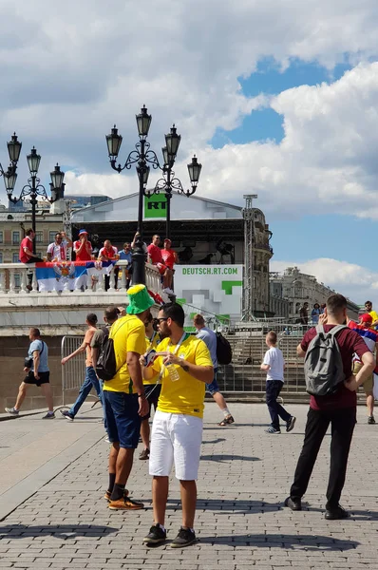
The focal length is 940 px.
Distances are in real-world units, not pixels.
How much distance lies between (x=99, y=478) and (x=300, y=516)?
2.56 meters

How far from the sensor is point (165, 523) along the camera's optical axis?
24.2 feet

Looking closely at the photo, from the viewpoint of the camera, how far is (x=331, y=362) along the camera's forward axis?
7.64m

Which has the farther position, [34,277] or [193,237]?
[193,237]

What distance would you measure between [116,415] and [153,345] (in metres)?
1.72

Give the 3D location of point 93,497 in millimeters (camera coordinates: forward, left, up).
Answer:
(8430, 852, -1896)

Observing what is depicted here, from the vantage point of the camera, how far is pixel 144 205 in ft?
223

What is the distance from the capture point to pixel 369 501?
8344 mm

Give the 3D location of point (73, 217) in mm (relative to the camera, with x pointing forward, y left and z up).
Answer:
(71062, 8687, 5112)

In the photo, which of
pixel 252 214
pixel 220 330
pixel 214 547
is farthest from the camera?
pixel 252 214

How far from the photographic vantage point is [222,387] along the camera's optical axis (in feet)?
71.8

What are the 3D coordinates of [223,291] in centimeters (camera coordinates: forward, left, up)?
(6391, -235, -42)

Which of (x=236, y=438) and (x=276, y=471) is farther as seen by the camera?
(x=236, y=438)

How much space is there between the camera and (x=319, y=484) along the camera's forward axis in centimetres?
921

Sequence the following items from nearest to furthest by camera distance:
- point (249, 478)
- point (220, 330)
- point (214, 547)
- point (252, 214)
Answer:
1. point (214, 547)
2. point (249, 478)
3. point (220, 330)
4. point (252, 214)

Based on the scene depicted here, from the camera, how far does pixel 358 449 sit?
11.9m

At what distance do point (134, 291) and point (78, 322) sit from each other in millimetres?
13657

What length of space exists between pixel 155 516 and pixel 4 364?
15.3m

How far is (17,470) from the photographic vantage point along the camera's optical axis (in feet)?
32.7

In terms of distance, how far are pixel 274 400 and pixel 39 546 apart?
7.54 metres

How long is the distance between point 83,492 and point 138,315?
5.92ft

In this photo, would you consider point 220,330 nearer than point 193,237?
Yes

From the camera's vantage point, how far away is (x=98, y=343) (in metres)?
10.9
